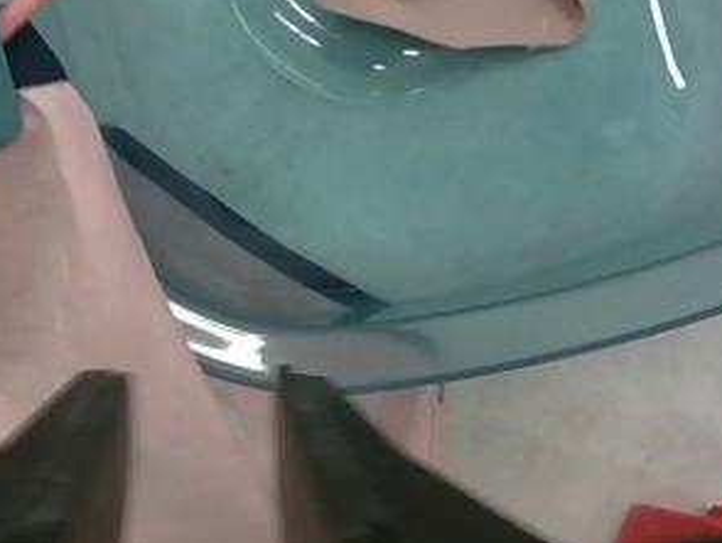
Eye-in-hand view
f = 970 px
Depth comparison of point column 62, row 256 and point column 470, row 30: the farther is point column 470, row 30.
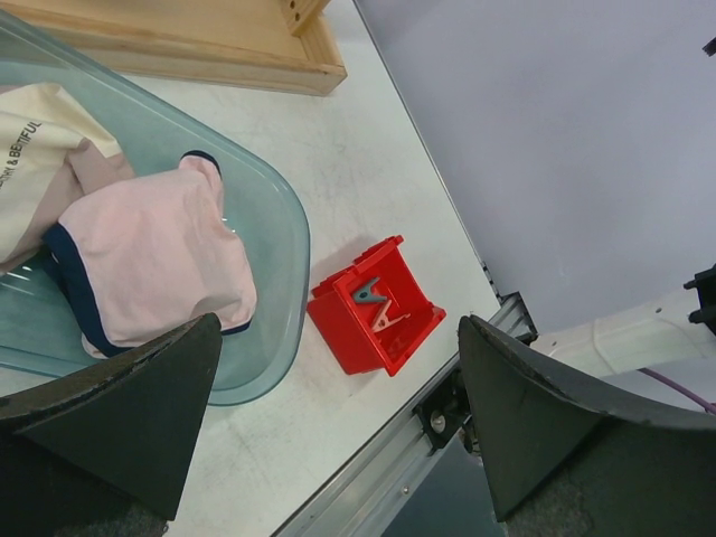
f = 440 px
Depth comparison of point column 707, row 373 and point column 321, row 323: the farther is point column 707, row 373.
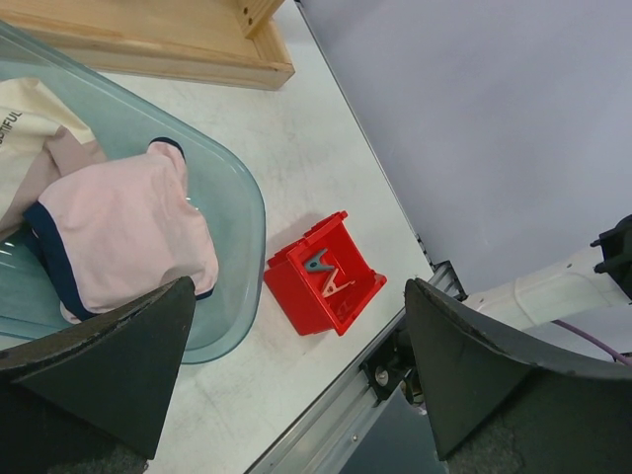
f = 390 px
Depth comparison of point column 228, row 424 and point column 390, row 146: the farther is point column 390, row 146.
